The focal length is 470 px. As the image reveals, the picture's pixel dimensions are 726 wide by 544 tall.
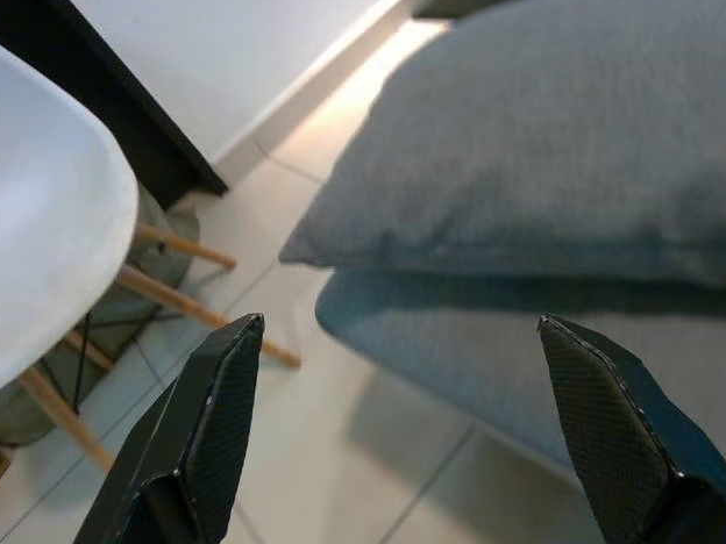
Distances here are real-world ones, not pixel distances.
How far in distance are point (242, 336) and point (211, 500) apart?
3.2cm

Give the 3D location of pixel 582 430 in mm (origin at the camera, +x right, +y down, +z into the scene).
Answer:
(44, 32, 94)

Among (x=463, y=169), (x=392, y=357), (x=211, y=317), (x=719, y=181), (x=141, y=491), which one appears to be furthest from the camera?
(x=211, y=317)

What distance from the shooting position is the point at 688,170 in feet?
0.67

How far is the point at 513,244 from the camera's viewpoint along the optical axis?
25.7 centimetres

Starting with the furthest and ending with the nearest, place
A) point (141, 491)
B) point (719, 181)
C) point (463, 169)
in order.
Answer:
point (463, 169) → point (719, 181) → point (141, 491)

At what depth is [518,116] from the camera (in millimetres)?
263

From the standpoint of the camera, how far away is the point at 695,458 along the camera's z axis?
67 millimetres

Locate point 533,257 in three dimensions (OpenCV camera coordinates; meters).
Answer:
(0.094, -0.008, 0.258)

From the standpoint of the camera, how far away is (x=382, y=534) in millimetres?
633

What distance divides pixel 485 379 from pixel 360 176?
161mm

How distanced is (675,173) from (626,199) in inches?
0.86

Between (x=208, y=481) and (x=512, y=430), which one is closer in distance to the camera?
(x=208, y=481)

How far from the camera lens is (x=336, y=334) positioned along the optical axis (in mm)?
399

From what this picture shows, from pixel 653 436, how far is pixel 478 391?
0.821ft

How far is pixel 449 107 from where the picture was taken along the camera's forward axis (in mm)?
299

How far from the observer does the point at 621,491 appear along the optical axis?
0.08 m

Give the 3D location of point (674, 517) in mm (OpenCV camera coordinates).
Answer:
(46, 37, 69)

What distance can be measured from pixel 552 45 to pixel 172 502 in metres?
0.31

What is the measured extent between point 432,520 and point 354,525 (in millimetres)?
113

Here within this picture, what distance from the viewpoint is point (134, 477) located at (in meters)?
0.07

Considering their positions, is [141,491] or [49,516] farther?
[49,516]

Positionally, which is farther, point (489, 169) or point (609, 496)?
point (489, 169)
